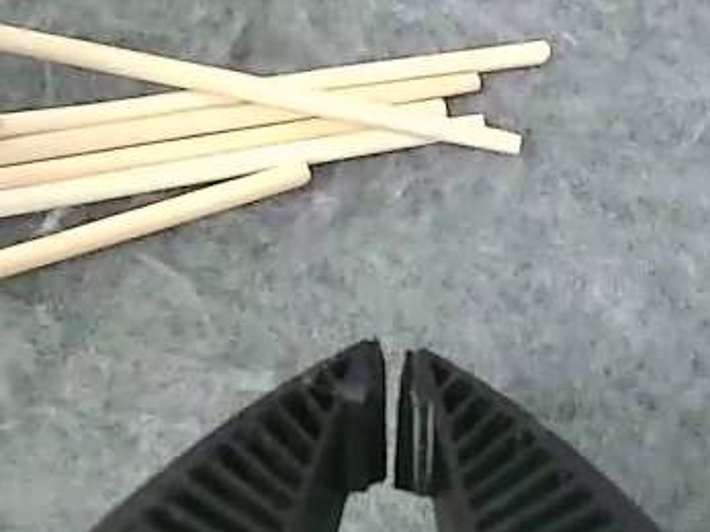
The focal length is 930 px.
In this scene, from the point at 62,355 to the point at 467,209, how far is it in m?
0.089

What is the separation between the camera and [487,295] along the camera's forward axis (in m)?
0.196

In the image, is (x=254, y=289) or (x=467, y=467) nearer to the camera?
(x=467, y=467)

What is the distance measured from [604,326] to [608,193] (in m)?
0.030

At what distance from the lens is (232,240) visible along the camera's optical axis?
19.9 cm

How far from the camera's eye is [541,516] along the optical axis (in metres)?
0.098

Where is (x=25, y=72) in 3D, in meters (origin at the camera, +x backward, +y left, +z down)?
(-0.209, 0.072, -0.043)

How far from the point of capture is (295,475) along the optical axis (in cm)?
10.9

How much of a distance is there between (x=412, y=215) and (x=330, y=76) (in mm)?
36

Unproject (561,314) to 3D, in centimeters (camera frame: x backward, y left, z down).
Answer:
(-19.5, -4.4, 1.0)

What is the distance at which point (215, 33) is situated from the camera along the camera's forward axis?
0.211 metres

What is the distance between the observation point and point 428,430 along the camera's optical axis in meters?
0.122

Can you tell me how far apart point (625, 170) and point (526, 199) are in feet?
0.077

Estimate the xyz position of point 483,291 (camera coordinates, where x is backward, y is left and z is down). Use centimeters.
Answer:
(-19.6, -2.7, 0.5)

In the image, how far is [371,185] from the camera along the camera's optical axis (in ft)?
0.664

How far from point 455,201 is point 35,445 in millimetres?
98

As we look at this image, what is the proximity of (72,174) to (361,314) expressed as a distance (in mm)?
68

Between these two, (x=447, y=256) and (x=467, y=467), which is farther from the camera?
(x=447, y=256)

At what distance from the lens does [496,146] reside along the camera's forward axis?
20.2 cm

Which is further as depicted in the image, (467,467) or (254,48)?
(254,48)

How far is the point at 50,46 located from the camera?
20.3 cm
